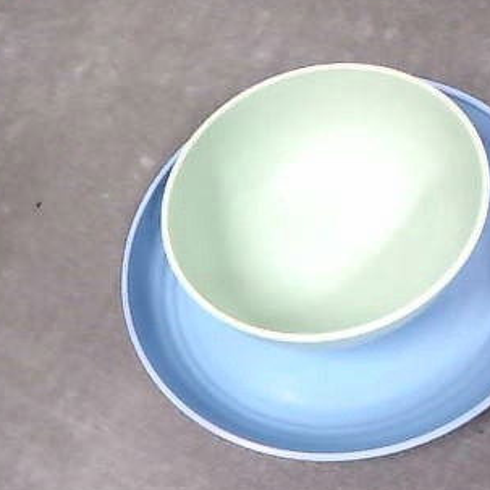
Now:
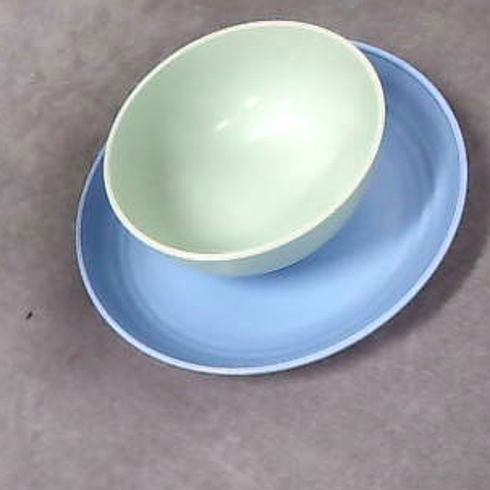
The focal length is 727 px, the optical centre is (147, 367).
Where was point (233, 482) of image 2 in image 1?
[75, 432]
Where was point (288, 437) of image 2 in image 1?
[118, 383]
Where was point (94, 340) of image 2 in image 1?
out of view
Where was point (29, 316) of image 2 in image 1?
out of view
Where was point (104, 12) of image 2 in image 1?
out of view
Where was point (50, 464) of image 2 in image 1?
out of view
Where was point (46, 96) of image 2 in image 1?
out of view
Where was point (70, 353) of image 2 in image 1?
out of view
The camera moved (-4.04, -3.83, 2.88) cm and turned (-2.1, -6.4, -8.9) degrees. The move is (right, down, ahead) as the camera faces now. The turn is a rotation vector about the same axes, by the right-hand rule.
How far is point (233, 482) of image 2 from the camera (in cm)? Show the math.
Match in image 1: (75, 432)
Lens distortion: small
With the camera's turn undone = (75, 432) rotated by (2.1, 6.4, 8.9) degrees = (149, 399)
Parallax in x = 149 − 233 = -84 px
Pixels from centre = 149 − 147 = 2 px
Depth = (focal length × move right − pixels from centre × move ahead) ÷ parallax = (727 × (-4.04) − 2 × 2.88) ÷ (-84) = (-2937.08 − 5.76) ÷ (-84) = -2942.84 ÷ (-84) = 35.0 cm
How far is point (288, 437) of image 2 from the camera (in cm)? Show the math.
Match in image 1: (118, 383)
Lens distortion: small
With the camera's turn undone = (118, 383) rotated by (2.1, 6.4, 8.9) degrees = (199, 358)
Parallax in x = 199 − 288 = -89 px
Pixels from centre = 199 − 147 = 52 px
Depth = (focal length × move right − pixels from centre × move ahead) ÷ parallax = (727 × (-4.04) − 52 × 2.88) ÷ (-89) = (-2937.08 − 149.76) ÷ (-89) = -3086.84 ÷ (-89) = 34.7 cm
